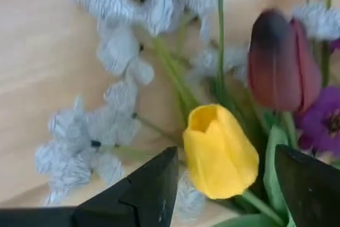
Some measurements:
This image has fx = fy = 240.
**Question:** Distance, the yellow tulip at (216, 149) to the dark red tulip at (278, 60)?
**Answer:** Somewhere around 4.6 cm.

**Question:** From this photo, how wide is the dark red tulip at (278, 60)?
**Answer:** Just about 3.1 cm.

